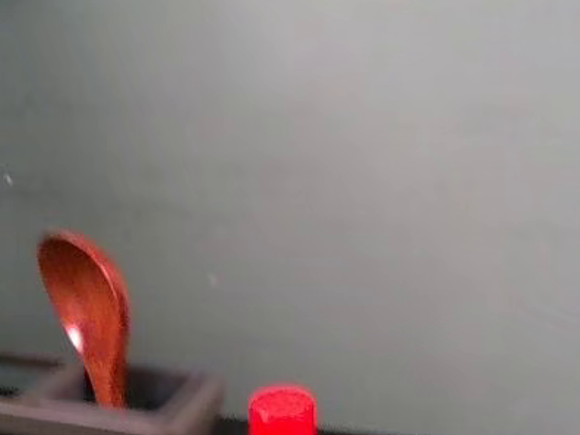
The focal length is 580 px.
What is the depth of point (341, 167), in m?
0.767
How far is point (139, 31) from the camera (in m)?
0.764
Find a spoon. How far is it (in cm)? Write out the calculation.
Pixel: (87, 292)
Endpoints: (63, 231), (124, 379)
Size in pixels = √((124 − 63)² + (379 − 231)²) = 160 px
True size ≈ 7.8 cm
Depth = focal length × true size / size in pixels = 580 × 7.8 / 160 = 28.3 cm
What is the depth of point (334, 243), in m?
0.799
